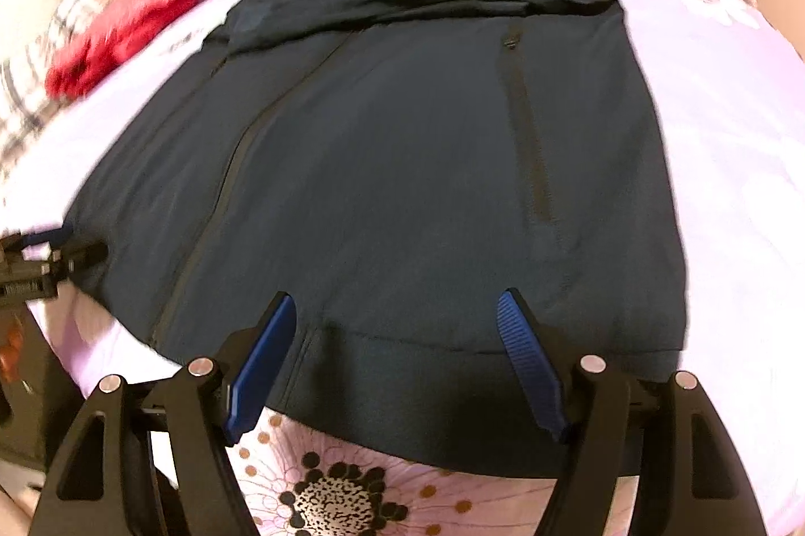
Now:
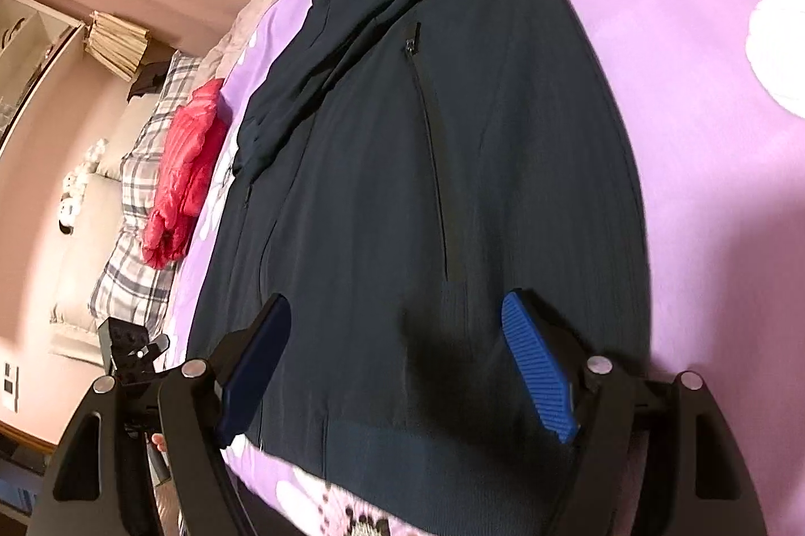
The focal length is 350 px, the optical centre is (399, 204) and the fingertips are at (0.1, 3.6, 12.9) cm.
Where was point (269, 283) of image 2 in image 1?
[258, 161]
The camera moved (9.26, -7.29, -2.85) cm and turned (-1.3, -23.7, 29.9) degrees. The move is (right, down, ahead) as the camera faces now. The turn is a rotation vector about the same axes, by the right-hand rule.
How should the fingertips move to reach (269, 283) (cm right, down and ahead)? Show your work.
Match in image 1: (258, 161)
Lens distortion: small
Corrected for the turn = (258, 161) rotated by (1.3, 23.7, -29.9) degrees = (399, 192)
Disparity in x = 399 − 269 = 130 px
Pixels from centre = 399 − 399 = 0 px
Depth = (focal length × move right − pixels from centre × move ahead) ÷ disparity = (350 × 9.26 − 0 × (-2.85)) ÷ 130 = (3241 − 0) ÷ 130 = 3241 ÷ 130 = 24.9 cm
Right of the camera ≈ -9.9 cm
Down from the camera ≈ 6.0 cm
From the fingertips = (right, down, depth) − fingertips = (-9.9, 6.0, 24.9) − (0.1, 3.6, 12.9) = (-10.0, 2.4, 12.0) cm
Would the fingertips close on that exact spot? no
